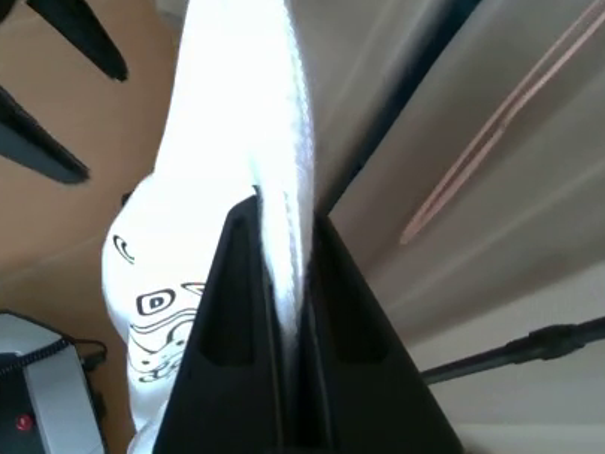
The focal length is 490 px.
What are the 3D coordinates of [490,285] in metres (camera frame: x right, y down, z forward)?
(0.334, 0.107, 0.912)

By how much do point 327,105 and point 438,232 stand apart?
1.122 feet

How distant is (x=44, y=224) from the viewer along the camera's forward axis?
1188 millimetres

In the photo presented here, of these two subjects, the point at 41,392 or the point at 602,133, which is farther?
the point at 41,392

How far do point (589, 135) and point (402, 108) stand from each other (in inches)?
13.65

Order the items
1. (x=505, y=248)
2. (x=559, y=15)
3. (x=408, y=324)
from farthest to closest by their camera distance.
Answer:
(x=408, y=324) → (x=505, y=248) → (x=559, y=15)

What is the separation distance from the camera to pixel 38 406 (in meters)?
0.888

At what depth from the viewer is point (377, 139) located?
3.354 ft

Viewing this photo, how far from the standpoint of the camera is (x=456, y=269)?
988mm

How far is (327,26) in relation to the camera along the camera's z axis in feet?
2.928

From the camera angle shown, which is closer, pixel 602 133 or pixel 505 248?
pixel 602 133

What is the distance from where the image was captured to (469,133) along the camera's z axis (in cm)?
81.2

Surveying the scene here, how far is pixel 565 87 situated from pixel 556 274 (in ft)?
0.921

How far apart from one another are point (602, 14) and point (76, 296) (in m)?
1.137

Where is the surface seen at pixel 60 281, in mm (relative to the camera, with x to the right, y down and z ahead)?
(-615, 138, 1146)

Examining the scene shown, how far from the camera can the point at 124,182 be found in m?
1.291

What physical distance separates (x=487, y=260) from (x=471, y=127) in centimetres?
24.3

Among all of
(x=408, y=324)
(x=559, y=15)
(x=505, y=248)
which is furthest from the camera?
(x=408, y=324)

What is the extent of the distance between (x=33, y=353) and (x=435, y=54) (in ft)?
3.149

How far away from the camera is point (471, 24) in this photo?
0.716 metres

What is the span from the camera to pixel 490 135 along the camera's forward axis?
777mm

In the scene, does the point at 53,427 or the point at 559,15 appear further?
the point at 53,427

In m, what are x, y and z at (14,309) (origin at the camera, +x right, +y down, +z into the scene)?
(-0.706, 0.203, 1.087)
